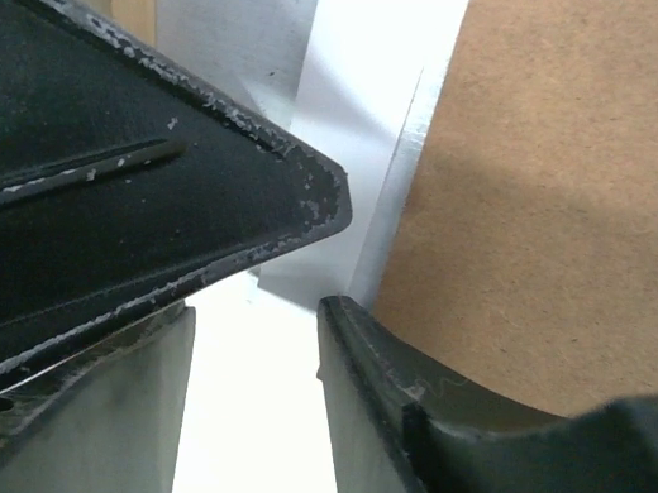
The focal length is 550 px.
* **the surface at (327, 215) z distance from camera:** 0.102 metres
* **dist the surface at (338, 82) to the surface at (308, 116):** 0.012 metres
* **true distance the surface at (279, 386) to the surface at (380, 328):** 0.072 metres
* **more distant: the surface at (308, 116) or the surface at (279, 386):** the surface at (279, 386)
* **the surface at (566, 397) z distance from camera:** 0.130 metres
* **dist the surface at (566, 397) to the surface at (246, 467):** 0.124 metres
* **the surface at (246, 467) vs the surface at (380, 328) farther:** the surface at (246, 467)
